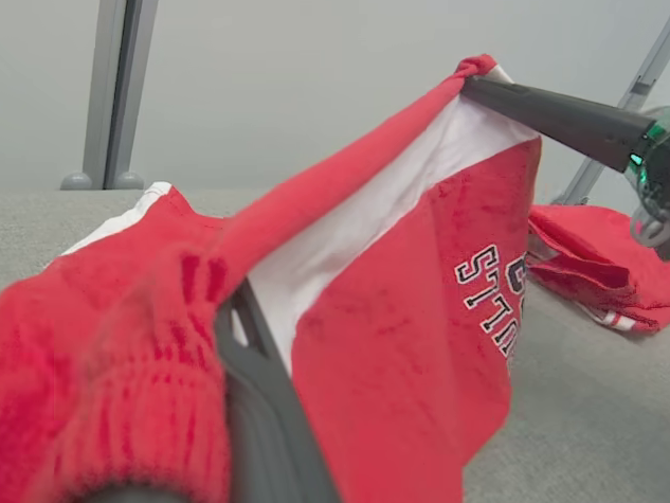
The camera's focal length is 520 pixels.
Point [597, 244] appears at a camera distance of 51.5 centimeters.
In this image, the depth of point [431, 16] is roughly 81.2 centimeters.
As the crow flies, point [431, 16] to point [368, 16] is 11.5 centimeters.
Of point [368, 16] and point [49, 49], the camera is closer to point [49, 49].
